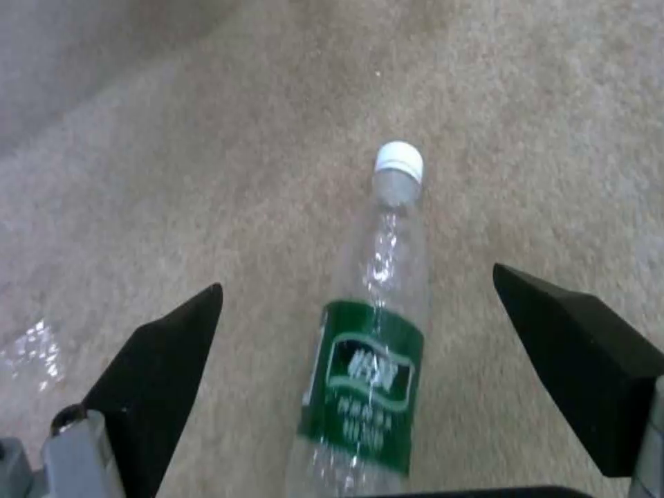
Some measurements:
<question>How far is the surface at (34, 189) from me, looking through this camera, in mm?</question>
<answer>270 mm.</answer>
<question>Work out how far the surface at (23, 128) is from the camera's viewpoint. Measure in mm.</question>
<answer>288 mm.</answer>
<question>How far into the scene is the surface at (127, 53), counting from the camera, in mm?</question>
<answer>304 mm.</answer>
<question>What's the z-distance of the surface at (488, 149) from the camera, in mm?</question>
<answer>250 mm.</answer>
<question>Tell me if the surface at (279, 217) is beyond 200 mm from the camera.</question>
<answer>Yes.</answer>
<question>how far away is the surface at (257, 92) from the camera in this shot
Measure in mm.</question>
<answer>280 mm.</answer>
